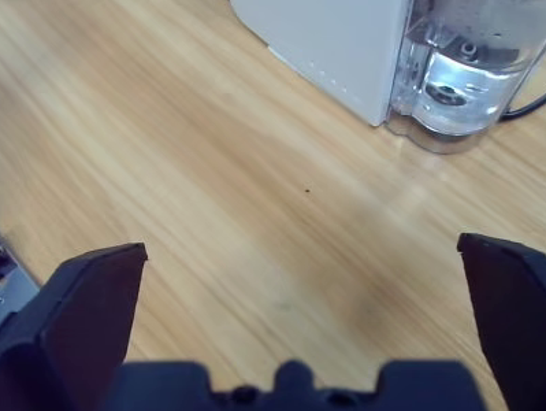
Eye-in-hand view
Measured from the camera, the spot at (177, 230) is 0.317 m away.
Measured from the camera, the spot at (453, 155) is 0.314 m away.
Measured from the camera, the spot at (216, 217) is 0.318 m away.
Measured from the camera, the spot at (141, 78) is 0.384 m away.
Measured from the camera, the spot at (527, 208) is 0.288 m away.
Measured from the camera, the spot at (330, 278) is 0.285 m away.
